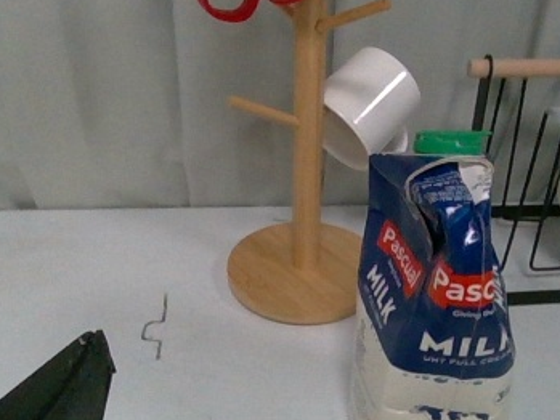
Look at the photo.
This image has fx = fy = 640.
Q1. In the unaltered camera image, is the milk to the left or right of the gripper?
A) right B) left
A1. A

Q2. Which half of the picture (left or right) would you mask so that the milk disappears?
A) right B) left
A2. A

